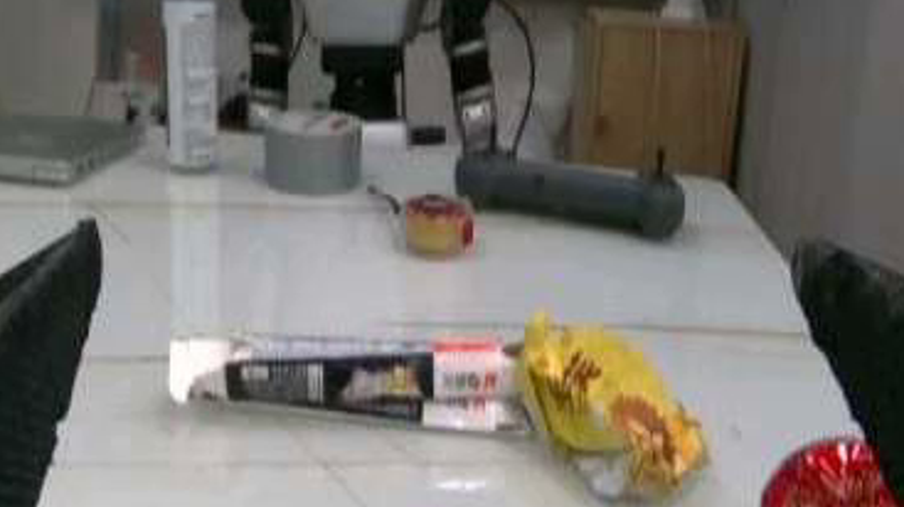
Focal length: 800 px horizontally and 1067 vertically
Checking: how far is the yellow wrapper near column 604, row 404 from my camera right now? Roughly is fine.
about 0.43 metres

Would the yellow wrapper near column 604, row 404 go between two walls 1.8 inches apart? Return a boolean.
false

